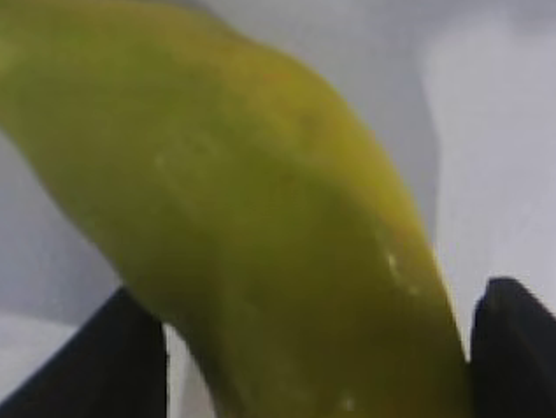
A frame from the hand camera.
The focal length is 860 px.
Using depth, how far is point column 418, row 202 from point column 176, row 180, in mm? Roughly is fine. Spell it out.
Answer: Fifty-two millimetres
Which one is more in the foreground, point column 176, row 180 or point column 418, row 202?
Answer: Point column 176, row 180
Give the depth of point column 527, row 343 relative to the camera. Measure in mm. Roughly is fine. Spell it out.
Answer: Ninety-eight millimetres
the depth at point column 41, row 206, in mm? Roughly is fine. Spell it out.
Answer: One hundred twenty-three millimetres
